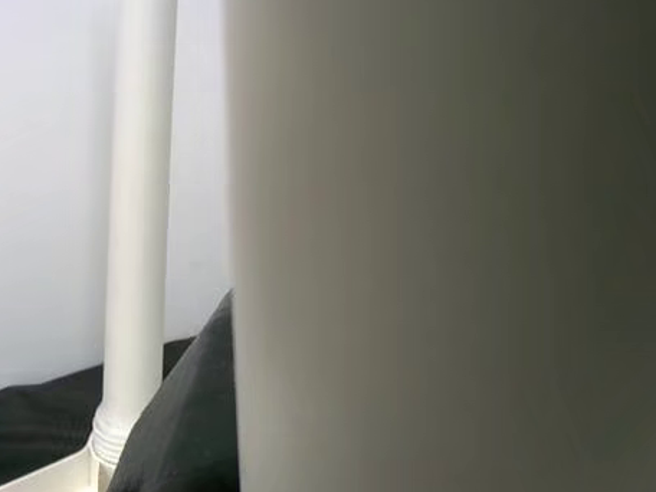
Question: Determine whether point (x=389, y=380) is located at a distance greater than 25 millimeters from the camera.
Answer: Yes.

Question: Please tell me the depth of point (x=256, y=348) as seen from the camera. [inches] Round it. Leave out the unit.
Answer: 3

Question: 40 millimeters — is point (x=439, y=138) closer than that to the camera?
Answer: No.

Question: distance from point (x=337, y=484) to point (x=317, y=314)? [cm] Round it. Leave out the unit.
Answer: 2

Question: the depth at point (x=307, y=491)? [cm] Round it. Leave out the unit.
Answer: 6

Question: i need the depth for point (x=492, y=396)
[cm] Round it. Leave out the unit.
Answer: 6

